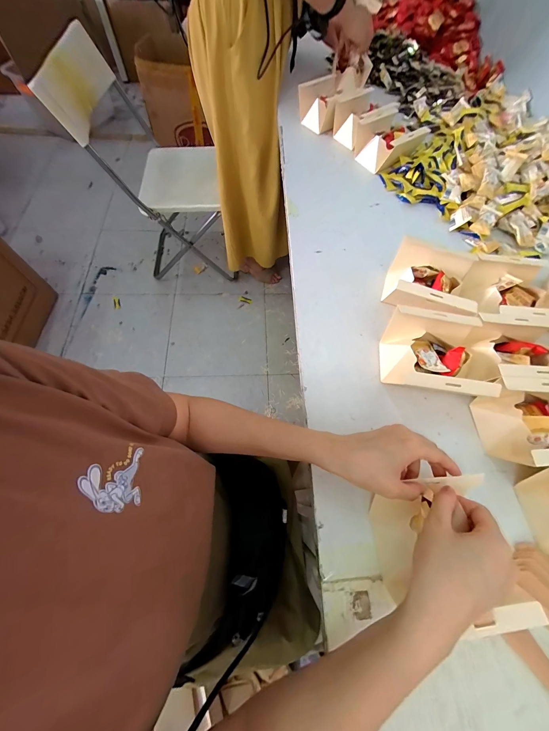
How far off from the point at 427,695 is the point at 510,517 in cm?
22.1

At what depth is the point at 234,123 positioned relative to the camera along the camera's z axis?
2.703 feet

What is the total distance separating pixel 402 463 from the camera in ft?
0.942

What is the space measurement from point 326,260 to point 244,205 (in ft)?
2.286

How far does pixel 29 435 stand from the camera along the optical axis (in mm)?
192

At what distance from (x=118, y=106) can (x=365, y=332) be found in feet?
7.060

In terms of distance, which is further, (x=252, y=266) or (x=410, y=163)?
(x=252, y=266)

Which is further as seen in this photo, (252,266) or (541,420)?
(252,266)

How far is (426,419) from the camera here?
41.3 centimetres

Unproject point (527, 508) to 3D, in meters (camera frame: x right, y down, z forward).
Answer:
(0.329, 0.185, 0.353)

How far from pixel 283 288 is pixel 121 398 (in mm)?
1189

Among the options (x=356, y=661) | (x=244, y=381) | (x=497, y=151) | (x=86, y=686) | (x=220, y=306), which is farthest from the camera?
(x=220, y=306)

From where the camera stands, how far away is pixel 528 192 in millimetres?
595

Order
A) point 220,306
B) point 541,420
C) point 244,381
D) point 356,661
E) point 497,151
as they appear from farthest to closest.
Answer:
point 220,306 > point 244,381 > point 497,151 > point 541,420 > point 356,661

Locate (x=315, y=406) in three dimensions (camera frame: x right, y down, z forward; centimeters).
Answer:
(6.2, 6.3, 41.4)

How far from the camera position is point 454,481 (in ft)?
1.036

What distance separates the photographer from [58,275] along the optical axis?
4.278 ft

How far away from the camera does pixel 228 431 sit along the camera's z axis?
0.355 m

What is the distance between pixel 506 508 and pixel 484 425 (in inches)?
4.26

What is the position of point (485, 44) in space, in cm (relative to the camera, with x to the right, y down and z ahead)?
(68.8, -104.9, 88.7)

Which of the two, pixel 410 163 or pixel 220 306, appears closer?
pixel 410 163

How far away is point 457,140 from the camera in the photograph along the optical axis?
0.661 m

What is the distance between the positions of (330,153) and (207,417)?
728 mm
